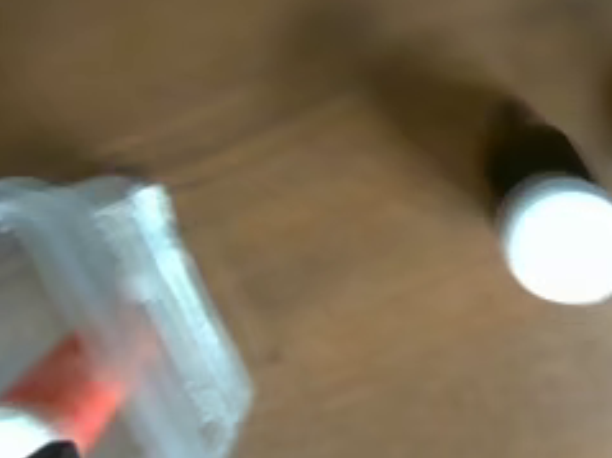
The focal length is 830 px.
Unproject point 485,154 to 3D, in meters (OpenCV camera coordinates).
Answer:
(0.068, -0.028, 0.309)

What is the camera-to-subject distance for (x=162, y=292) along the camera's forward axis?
0.332 meters

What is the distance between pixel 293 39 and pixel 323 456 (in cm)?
17.0

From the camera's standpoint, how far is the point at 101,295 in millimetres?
253

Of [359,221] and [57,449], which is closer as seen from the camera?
[57,449]

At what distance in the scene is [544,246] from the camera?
0.205 meters

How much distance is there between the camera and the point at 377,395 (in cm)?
33.9

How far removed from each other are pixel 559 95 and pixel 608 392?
120 mm

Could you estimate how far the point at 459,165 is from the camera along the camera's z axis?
31.2 centimetres

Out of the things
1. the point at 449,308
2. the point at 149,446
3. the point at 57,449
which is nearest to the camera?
the point at 57,449

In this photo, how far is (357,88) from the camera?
12.28 inches

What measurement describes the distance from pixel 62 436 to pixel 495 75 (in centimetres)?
19.0

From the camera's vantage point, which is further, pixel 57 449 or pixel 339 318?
pixel 339 318

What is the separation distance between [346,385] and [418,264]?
0.191 ft

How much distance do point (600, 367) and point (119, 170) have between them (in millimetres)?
205

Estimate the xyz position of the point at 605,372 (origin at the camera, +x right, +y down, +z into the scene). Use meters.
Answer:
(0.119, 0.057, 0.321)

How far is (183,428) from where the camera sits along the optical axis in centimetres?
26.2

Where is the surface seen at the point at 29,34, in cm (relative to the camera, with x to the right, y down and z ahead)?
(-10.6, -7.6, 33.0)

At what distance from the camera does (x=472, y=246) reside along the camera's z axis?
318 mm

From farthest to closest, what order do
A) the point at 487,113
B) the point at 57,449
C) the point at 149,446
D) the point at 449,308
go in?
the point at 449,308 > the point at 487,113 > the point at 149,446 > the point at 57,449

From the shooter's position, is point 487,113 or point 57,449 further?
point 487,113

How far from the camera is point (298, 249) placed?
33.0 centimetres

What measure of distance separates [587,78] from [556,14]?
0.026 meters
